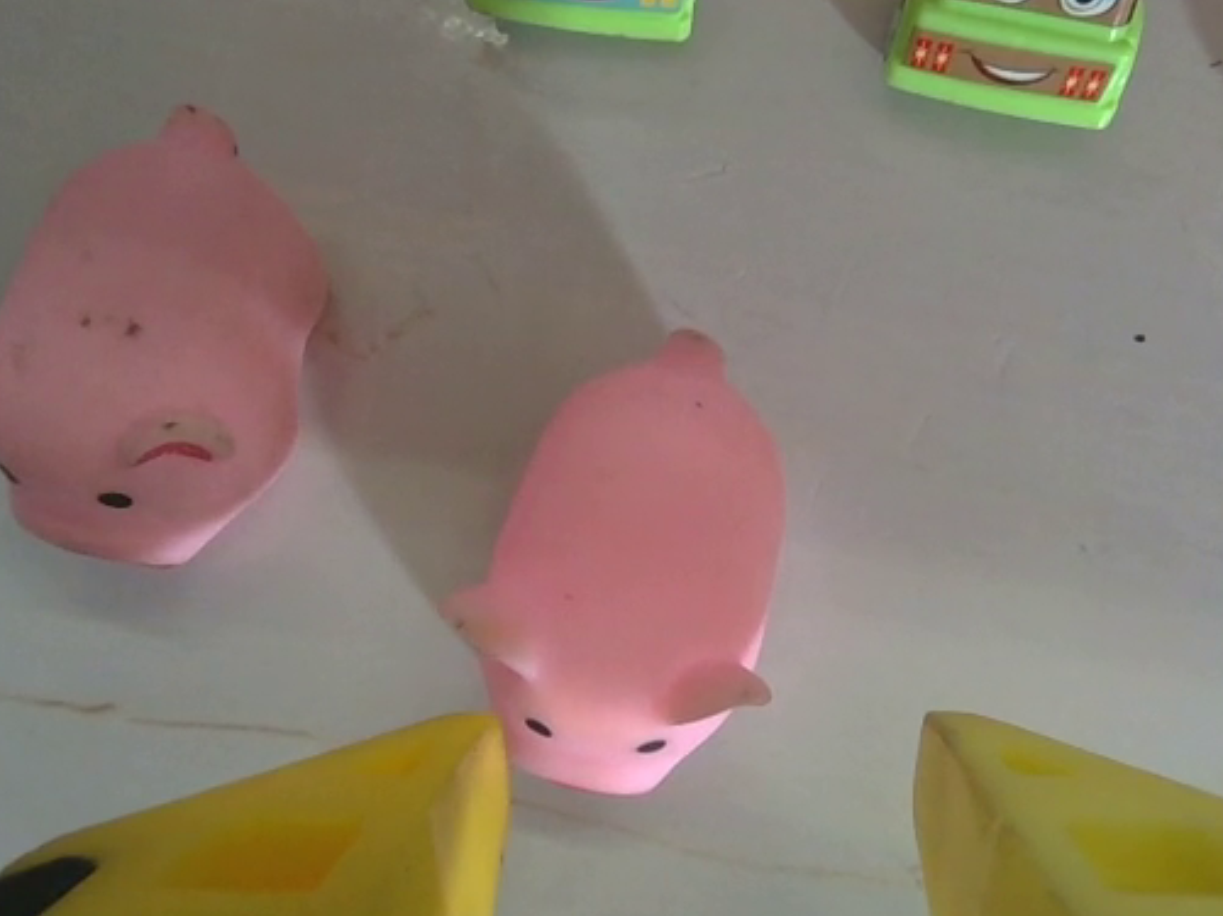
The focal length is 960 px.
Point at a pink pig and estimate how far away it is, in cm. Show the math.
Position in the image: (130, 379)
Endpoints: (10, 490), (289, 210)
Size in the image = sqrt((289 - 10)**2 + (490 - 210)**2) = 395 px
Physical size ~ 4.1 cm
Distance from the camera = focal length * physical size / size in the image = 960 * 4.1 / 395 = 10.0 cm
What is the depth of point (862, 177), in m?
0.130
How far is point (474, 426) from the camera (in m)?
0.122
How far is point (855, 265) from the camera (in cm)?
12.8
